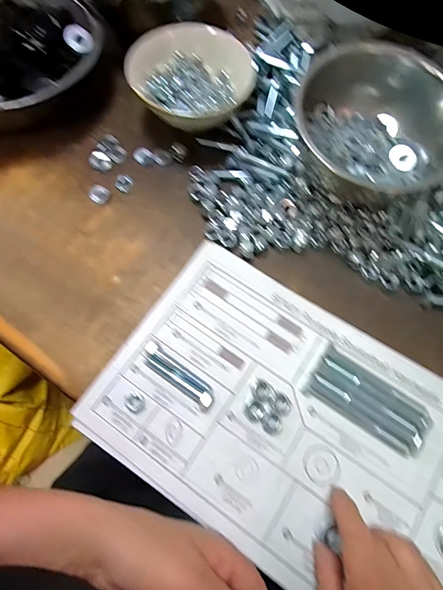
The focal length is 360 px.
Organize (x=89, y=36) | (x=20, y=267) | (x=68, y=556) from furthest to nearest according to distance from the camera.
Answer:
(x=89, y=36)
(x=20, y=267)
(x=68, y=556)

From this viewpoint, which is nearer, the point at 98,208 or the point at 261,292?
the point at 261,292

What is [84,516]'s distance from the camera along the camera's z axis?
0.240 meters

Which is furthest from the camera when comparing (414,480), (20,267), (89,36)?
(89,36)

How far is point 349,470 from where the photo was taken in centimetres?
32.1

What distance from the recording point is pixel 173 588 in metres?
0.214

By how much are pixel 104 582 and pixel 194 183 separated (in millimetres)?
379

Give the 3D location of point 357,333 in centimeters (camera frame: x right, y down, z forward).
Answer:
(14.2, 4.0, 37.3)

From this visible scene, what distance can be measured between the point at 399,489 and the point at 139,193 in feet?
1.342

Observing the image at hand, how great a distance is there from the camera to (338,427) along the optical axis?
1.088 feet

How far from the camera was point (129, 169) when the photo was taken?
447 mm

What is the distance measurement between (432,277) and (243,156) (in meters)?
0.258

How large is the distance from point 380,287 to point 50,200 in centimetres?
39.3

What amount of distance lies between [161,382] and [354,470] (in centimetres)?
19.2

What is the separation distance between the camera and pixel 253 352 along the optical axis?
0.360 m

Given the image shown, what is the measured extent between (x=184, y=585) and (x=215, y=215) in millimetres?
333

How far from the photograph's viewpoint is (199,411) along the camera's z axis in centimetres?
33.6

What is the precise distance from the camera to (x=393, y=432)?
1.060ft

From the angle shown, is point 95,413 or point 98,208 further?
point 98,208

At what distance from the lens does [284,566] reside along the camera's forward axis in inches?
11.41

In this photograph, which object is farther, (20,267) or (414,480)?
(20,267)

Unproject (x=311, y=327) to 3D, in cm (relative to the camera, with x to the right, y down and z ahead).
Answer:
(9.2, 3.3, 36.9)

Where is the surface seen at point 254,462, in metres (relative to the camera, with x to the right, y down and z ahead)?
(0.029, 0.149, 0.320)
